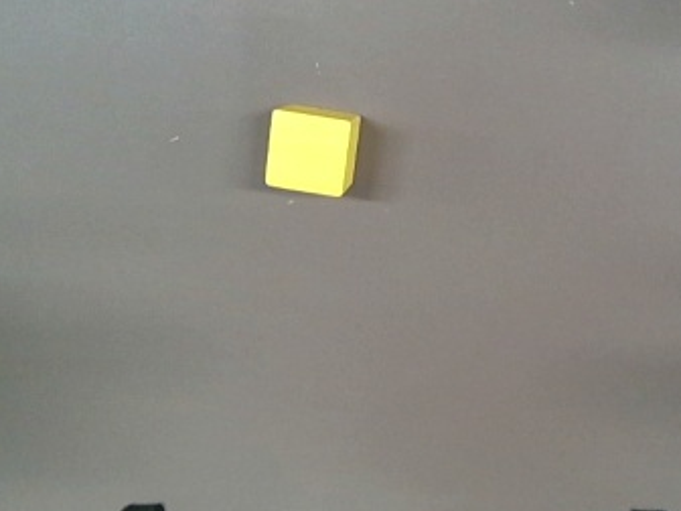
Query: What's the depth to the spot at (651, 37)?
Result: 19.3 inches.
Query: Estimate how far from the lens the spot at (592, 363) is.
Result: 21.8 inches.
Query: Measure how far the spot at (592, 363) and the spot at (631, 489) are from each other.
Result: 4.3 inches.
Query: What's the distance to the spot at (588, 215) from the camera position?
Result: 20.7 inches.
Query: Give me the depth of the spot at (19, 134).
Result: 22.7 inches.
